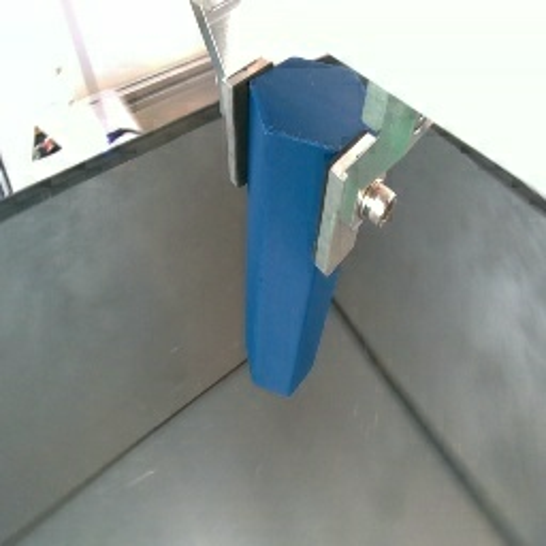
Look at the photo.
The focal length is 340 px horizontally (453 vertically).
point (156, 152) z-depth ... 13.7 in.
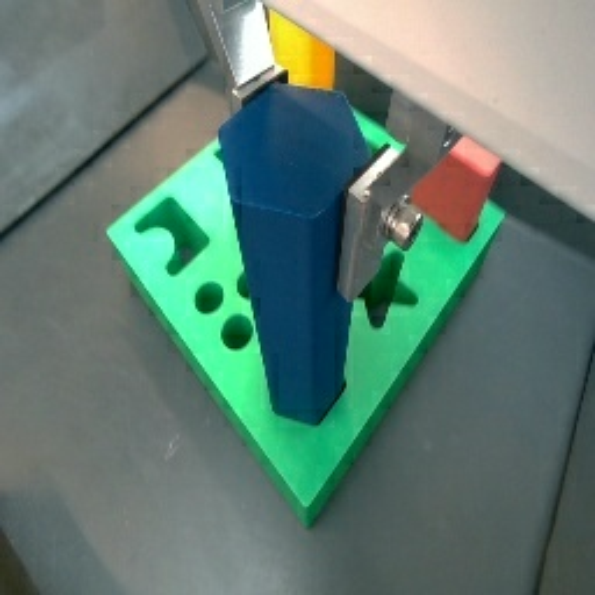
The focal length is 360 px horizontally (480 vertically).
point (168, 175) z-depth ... 15.5 in.
